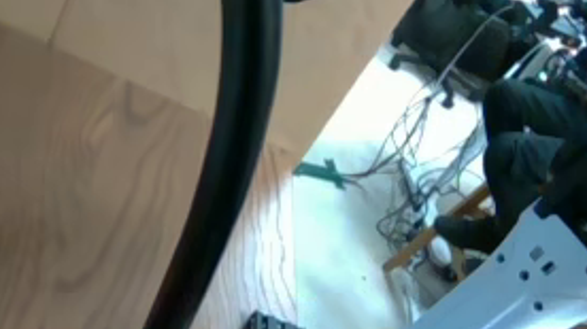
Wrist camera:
- the spot at (128,136) depth from viewpoint (mm): 873
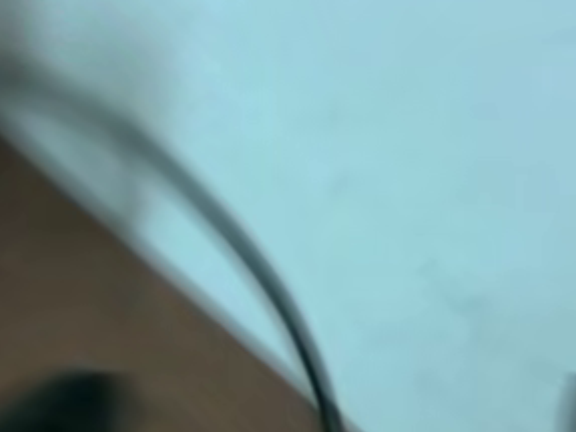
- the spot at (386,398) depth from viewpoint (mm): 441
